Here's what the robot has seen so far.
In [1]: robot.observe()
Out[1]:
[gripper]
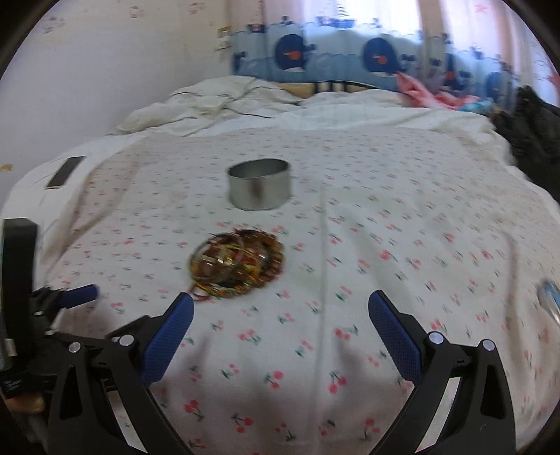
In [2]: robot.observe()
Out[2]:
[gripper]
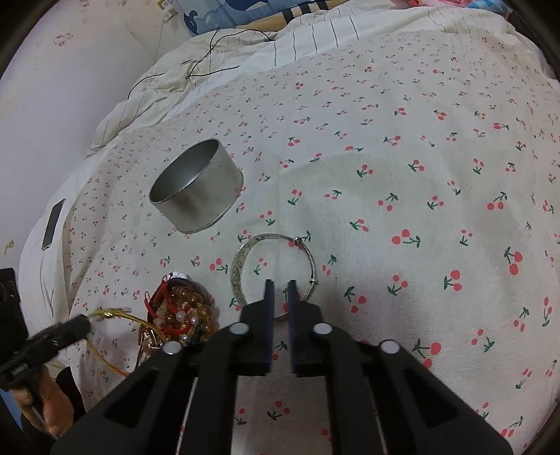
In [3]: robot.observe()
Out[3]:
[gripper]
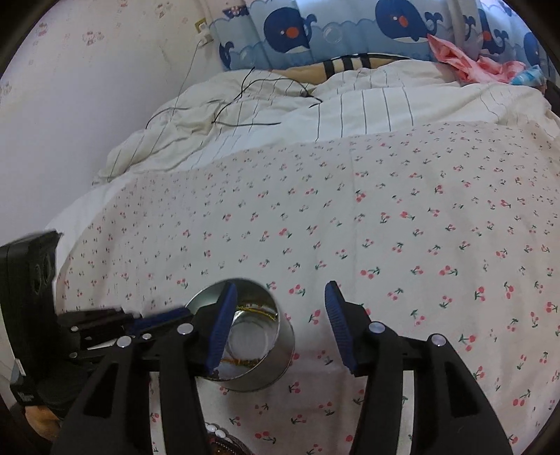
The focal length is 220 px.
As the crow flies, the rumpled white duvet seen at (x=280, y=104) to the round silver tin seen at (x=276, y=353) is 67.9 centimeters.
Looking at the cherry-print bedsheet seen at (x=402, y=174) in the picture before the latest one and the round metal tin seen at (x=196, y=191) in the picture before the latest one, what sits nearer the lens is the cherry-print bedsheet.
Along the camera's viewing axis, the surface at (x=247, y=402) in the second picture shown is 10.3 centimeters out.
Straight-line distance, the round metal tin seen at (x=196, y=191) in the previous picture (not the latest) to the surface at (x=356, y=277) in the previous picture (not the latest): 14.7 centimeters.
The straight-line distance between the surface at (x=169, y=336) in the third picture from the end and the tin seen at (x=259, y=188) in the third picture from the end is 24.0 centimeters.
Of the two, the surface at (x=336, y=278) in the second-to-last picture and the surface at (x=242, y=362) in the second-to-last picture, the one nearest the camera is the surface at (x=242, y=362) in the second-to-last picture.
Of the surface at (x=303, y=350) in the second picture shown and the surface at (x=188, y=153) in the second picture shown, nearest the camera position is the surface at (x=303, y=350) in the second picture shown.
